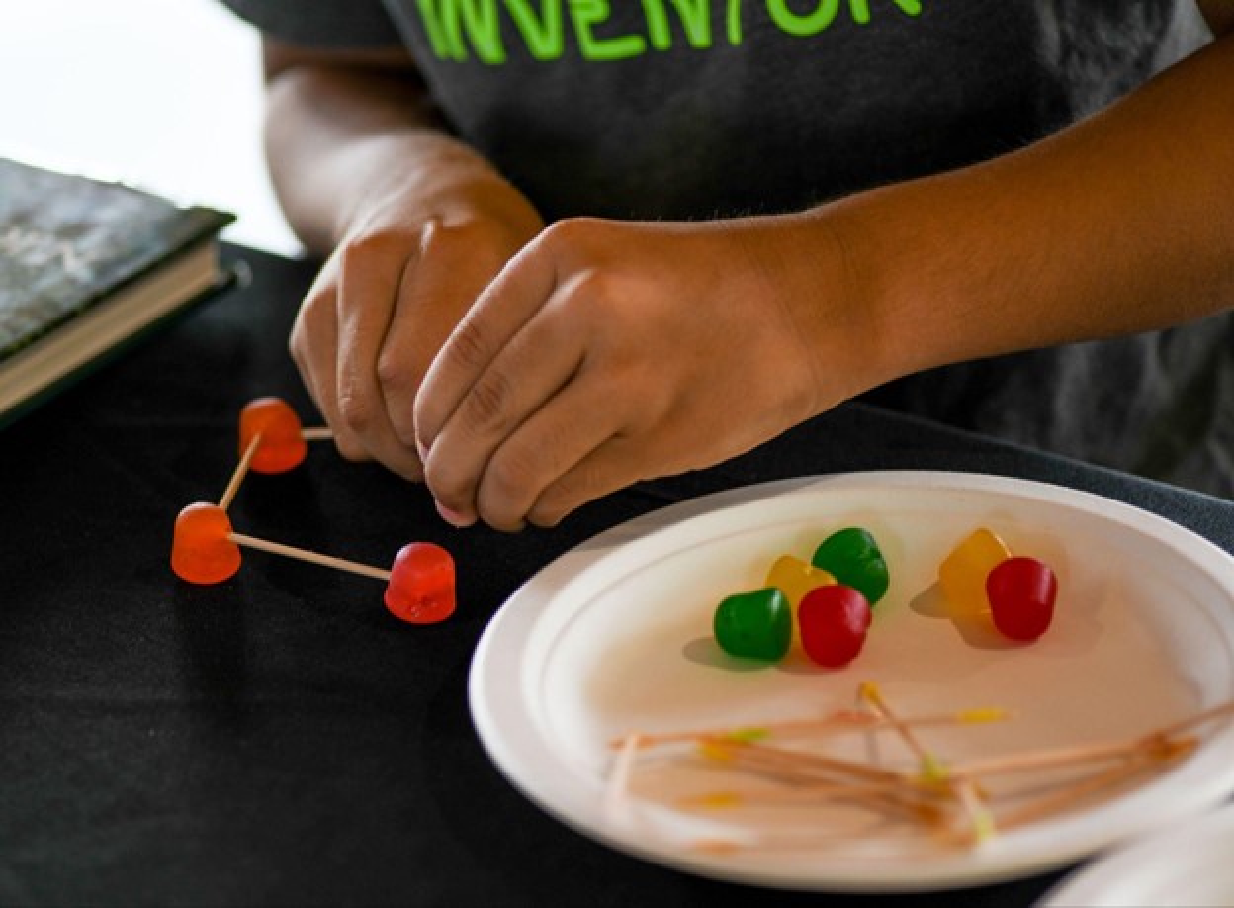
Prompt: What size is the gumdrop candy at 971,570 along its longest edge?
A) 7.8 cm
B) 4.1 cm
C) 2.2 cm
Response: C) 2.2 cm

